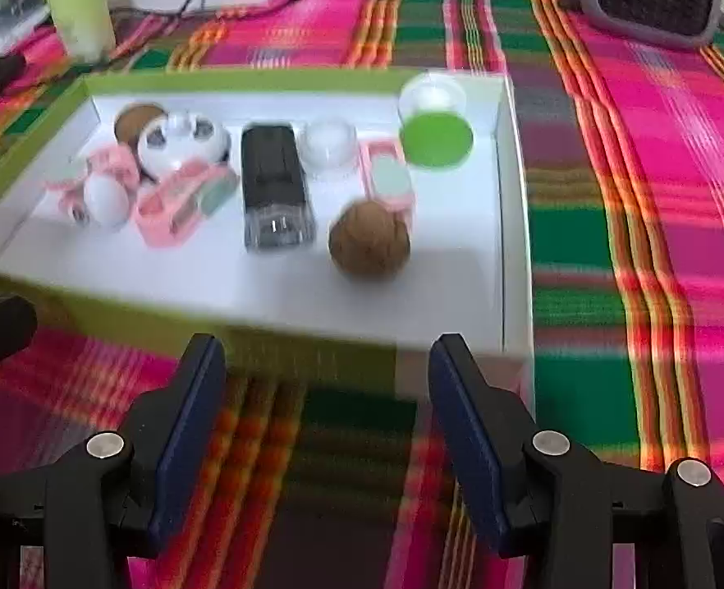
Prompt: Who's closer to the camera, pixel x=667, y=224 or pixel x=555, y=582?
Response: pixel x=555, y=582

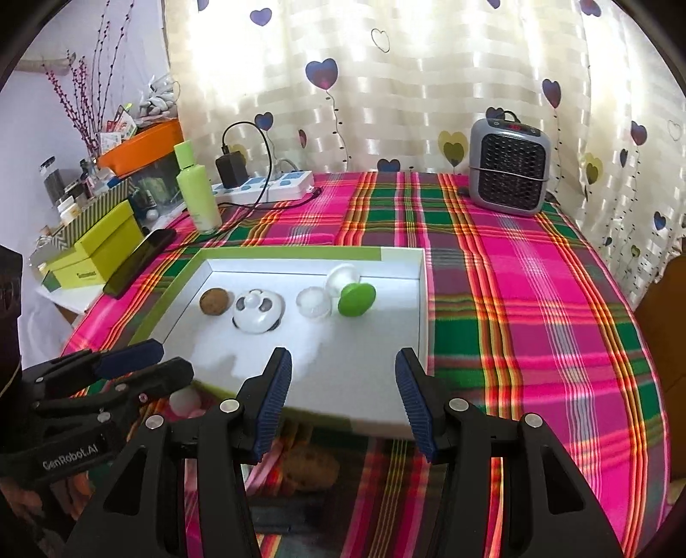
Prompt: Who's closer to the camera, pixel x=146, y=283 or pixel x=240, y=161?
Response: pixel x=146, y=283

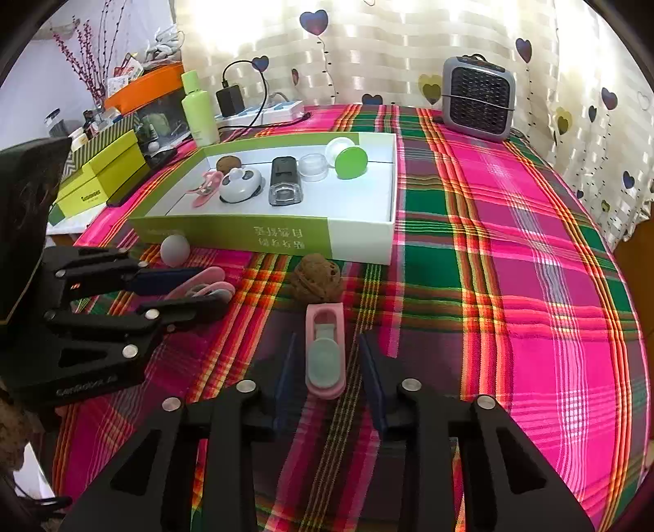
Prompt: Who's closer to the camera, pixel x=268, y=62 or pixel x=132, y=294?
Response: pixel x=132, y=294

